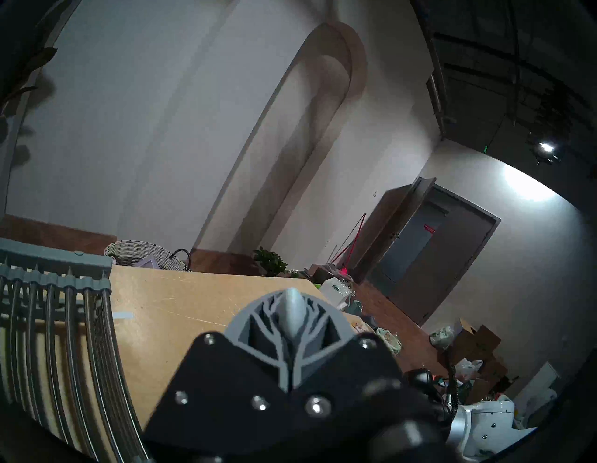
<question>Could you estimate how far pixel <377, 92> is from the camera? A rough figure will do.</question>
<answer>~2.0 metres</answer>
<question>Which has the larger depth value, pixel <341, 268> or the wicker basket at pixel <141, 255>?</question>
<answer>pixel <341, 268></answer>
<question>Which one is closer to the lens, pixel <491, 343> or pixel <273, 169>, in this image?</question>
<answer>pixel <273, 169></answer>
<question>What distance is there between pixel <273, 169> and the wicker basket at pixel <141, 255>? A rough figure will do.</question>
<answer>~1.3 metres</answer>
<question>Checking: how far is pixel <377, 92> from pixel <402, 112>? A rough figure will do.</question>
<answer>~0.6 metres</answer>
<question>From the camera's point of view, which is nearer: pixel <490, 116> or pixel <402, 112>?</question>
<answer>pixel <402, 112></answer>
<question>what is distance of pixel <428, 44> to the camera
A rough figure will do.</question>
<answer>~2.1 metres</answer>
